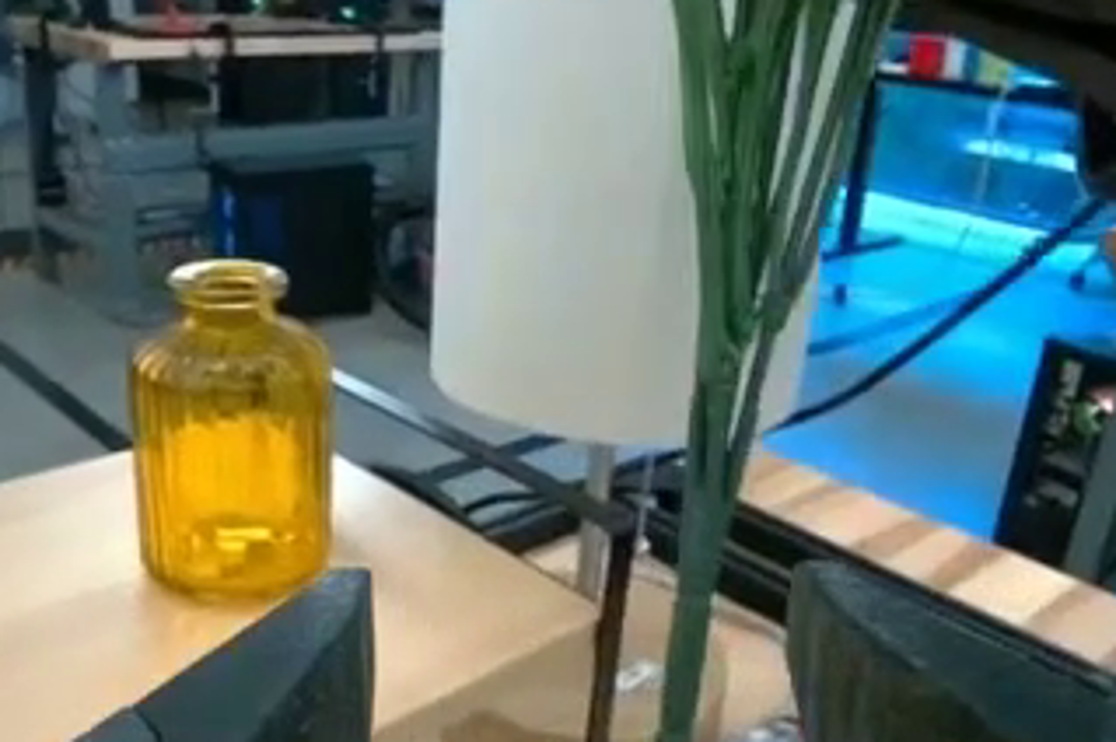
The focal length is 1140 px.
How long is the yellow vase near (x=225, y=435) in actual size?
0.103 meters

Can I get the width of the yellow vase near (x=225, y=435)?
0.057 meters

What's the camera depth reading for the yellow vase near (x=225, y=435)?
0.331 meters

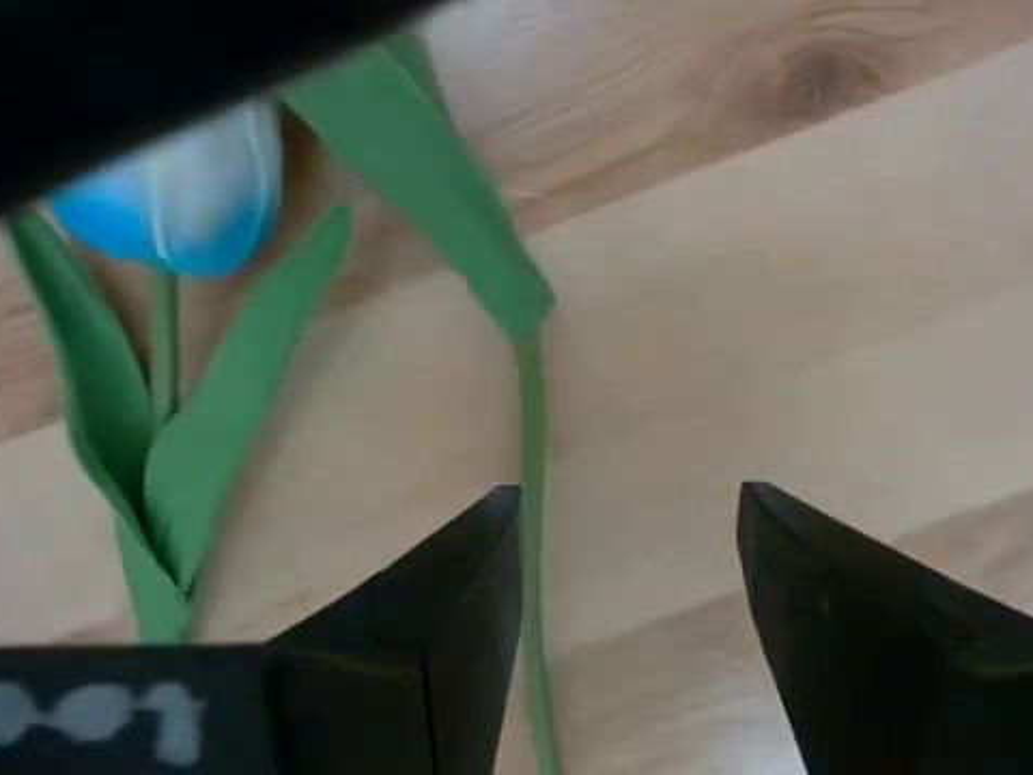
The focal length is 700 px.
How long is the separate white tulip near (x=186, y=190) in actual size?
0.030 meters

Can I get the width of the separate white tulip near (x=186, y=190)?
0.021 meters

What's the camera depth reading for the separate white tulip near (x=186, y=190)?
0.104 meters

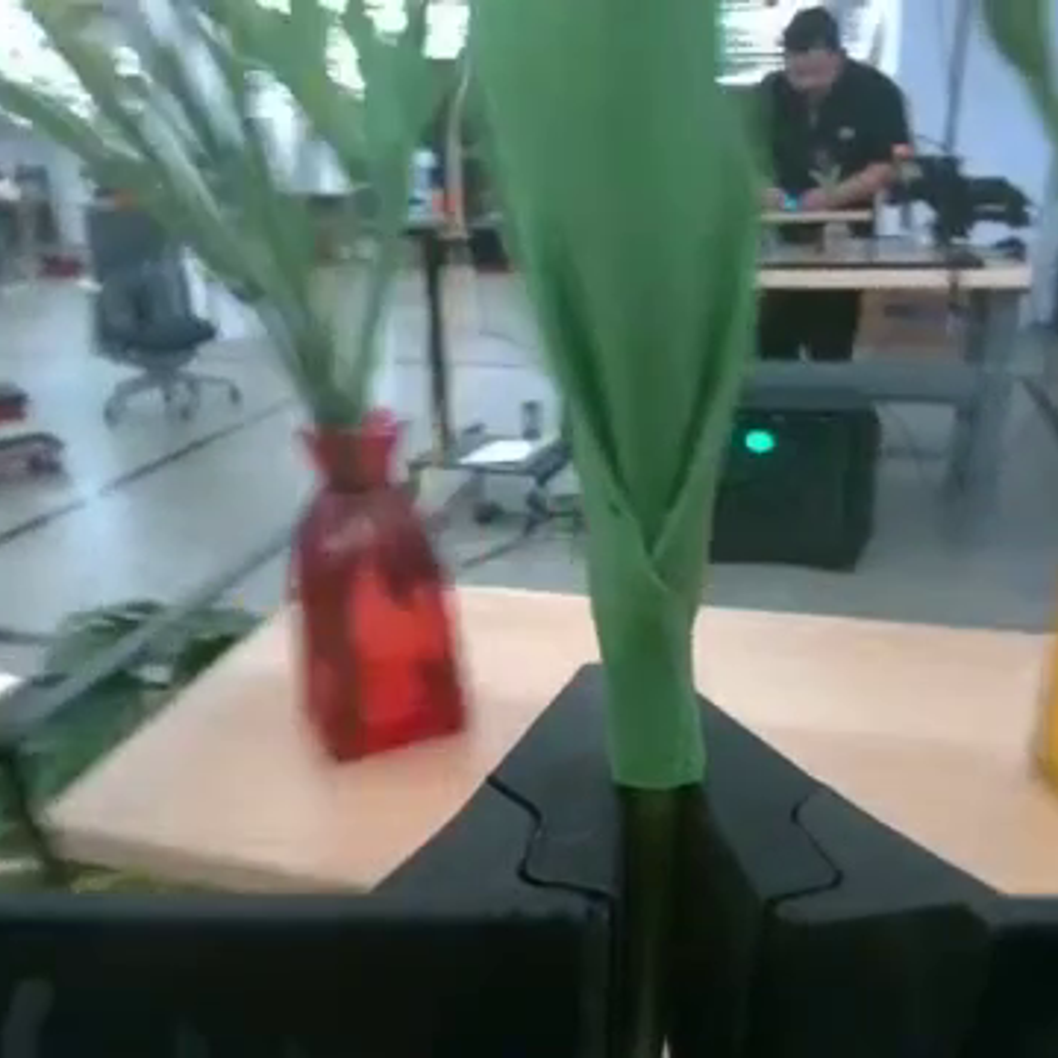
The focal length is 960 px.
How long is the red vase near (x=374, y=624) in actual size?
0.108 meters

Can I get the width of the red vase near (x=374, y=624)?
0.049 meters

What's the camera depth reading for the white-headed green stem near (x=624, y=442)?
0.078 meters

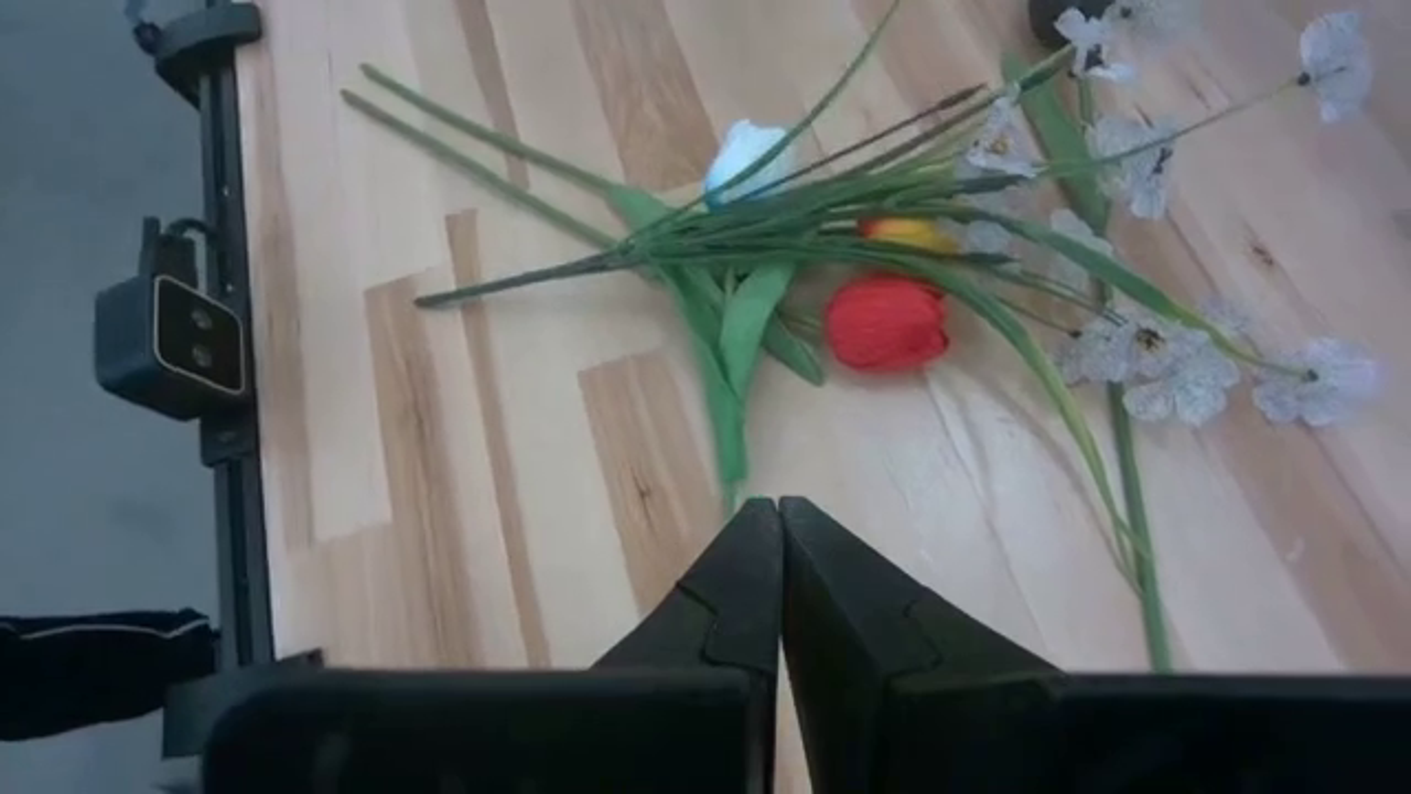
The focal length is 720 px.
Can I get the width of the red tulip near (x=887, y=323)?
0.044 meters

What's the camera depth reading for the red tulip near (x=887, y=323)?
0.265 meters

